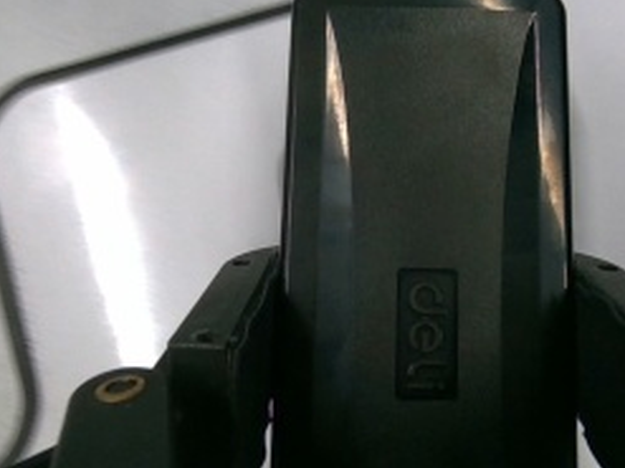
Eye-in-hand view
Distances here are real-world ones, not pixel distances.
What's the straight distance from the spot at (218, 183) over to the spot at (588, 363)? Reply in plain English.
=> The spot at (218, 183) and the spot at (588, 363) are 8.3 centimeters apart.
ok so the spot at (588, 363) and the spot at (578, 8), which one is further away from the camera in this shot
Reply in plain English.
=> Of the spot at (588, 363) and the spot at (578, 8), the one farther from the camera is the spot at (578, 8).
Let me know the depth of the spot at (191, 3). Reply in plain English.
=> The distance from the camera to the spot at (191, 3) is 13.5 centimeters.
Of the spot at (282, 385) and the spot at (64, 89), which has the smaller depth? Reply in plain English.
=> Of the spot at (282, 385) and the spot at (64, 89), the shallower in depth is the spot at (282, 385).
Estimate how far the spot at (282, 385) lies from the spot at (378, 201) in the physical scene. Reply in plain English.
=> The 3D distance between the spot at (378, 201) and the spot at (282, 385) comes to 3.0 centimeters.
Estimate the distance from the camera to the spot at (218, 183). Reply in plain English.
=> The spot at (218, 183) sits 12.4 centimeters from the camera.
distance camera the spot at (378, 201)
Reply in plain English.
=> Judging by eye, the spot at (378, 201) is 8.2 centimeters from the camera.
